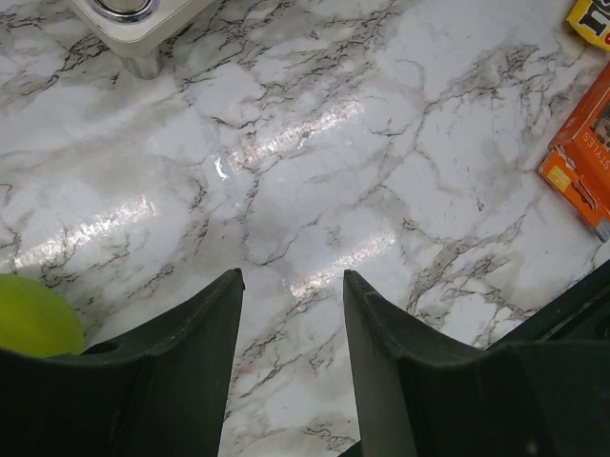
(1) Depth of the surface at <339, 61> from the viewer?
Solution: I'd estimate 0.263 m.
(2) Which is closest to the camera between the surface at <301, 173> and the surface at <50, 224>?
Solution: The surface at <50, 224>, it seems.
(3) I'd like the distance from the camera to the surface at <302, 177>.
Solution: Around 0.254 m.
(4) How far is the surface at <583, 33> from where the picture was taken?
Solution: Maybe 0.326 m.
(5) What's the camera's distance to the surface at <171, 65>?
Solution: 0.228 m.
